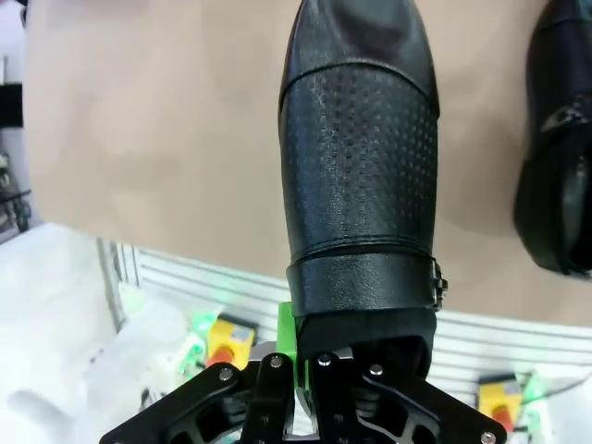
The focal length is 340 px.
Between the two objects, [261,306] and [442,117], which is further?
[261,306]

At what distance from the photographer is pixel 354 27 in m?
0.120

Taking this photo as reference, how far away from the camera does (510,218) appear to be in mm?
271

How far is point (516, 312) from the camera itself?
298 mm

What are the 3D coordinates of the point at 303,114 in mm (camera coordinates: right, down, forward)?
(3, -45, 126)

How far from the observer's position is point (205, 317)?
0.601m

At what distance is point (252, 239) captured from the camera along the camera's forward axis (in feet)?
1.164

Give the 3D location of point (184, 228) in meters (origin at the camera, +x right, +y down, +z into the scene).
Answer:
(-0.130, 0.001, 0.376)

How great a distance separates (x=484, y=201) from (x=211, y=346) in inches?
18.84

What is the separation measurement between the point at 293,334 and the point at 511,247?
266 mm

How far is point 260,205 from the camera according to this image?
0.338 meters

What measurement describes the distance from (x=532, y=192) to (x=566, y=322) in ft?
0.632

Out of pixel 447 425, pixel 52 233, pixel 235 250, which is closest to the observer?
pixel 447 425

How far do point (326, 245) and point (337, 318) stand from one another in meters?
0.026

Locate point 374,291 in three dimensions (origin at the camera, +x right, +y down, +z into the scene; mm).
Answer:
(26, 21, 109)

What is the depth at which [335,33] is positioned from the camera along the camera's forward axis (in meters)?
0.121

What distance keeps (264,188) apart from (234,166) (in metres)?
0.038

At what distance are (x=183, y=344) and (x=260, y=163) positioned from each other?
1.354 feet

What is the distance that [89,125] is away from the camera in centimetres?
36.5

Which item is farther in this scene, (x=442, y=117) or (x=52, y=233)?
(x=52, y=233)

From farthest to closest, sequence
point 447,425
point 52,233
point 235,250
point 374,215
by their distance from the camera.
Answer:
point 52,233, point 235,250, point 374,215, point 447,425

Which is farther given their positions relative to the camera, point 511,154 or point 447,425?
point 511,154

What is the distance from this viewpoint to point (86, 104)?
355 mm
